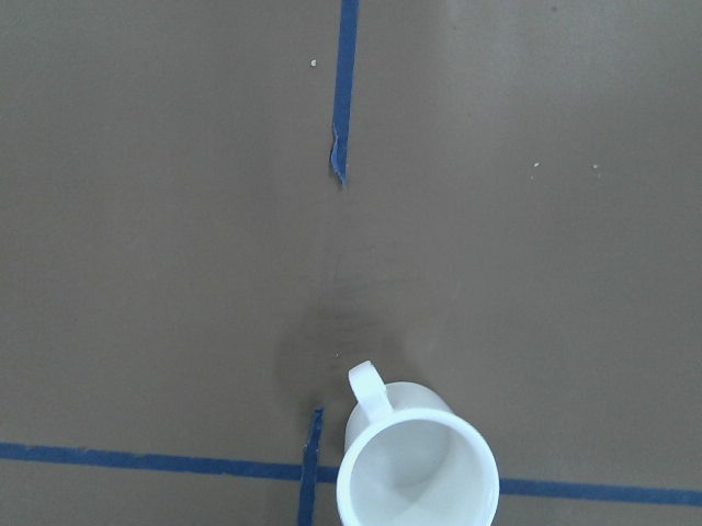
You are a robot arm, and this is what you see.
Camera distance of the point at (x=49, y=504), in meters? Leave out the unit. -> 0.299
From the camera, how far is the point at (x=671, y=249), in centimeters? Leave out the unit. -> 30.7
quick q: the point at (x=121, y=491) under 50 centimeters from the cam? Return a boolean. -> True
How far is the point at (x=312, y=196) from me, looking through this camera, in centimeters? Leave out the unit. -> 29.7
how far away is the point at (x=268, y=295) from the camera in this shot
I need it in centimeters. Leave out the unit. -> 29.8
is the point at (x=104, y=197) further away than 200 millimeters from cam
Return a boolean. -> True
